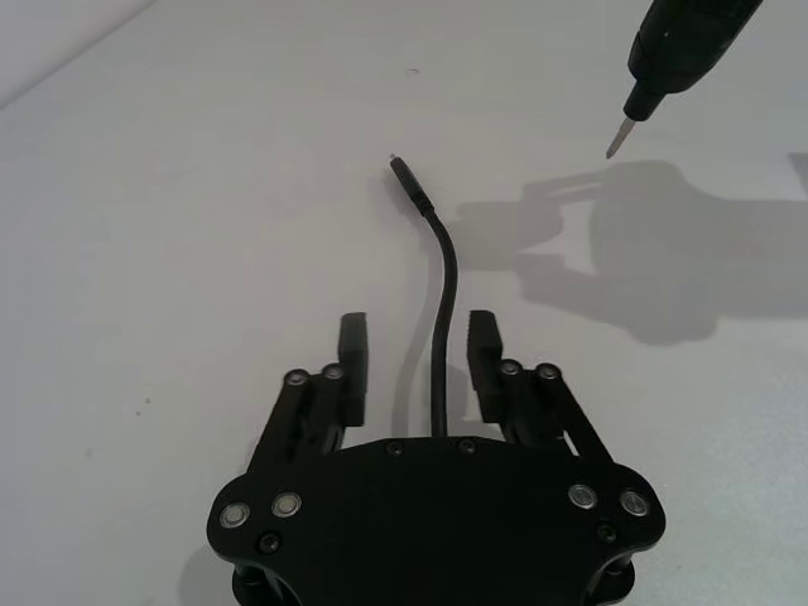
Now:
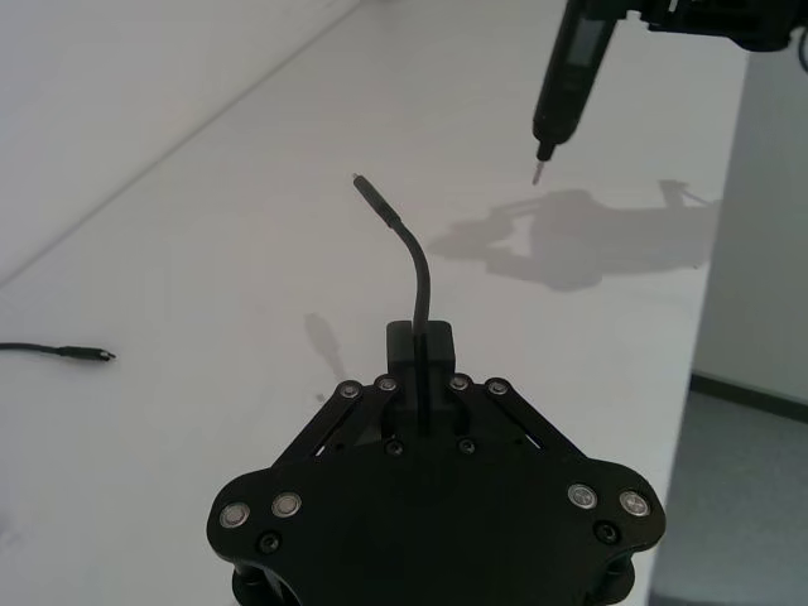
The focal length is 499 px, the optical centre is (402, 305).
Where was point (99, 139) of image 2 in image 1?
out of view
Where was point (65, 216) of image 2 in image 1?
out of view
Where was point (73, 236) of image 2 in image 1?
out of view
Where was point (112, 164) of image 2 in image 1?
out of view
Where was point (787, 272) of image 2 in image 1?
out of view
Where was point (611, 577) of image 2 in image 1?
on the gripper
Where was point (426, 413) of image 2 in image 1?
moved
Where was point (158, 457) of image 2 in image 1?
out of view
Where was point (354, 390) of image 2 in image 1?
on the gripper
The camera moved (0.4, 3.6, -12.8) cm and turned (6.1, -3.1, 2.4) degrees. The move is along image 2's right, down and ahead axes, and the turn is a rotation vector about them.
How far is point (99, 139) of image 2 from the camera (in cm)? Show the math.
Same point in image 1: out of view, so can't triangulate
Estimated depth: about 46.7 cm
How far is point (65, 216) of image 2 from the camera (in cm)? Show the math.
Same point in image 1: out of view, so can't triangulate
Estimated depth: about 45.1 cm
